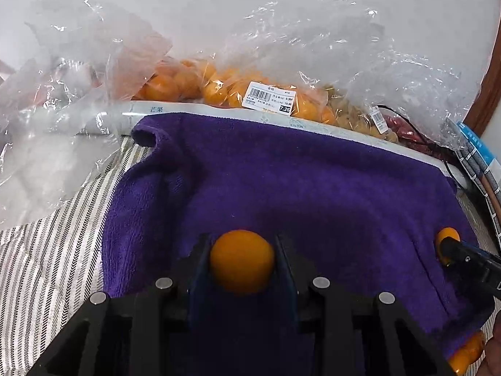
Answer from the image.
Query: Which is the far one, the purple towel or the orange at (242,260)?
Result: the purple towel
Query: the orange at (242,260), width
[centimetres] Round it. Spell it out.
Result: three centimetres
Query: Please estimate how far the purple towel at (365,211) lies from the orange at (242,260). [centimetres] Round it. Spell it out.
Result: fourteen centimetres
